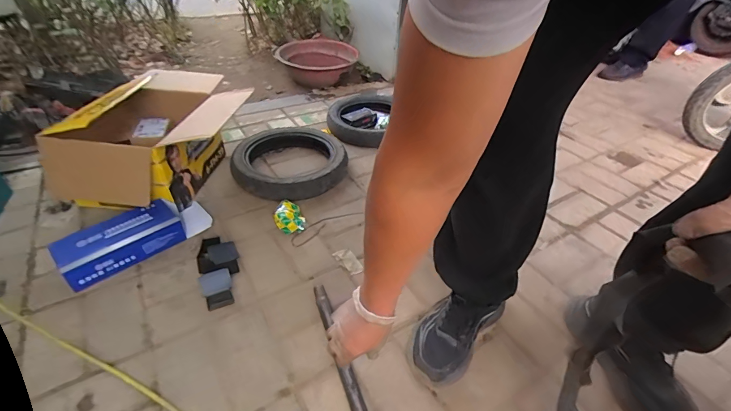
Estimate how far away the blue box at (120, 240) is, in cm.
81.3
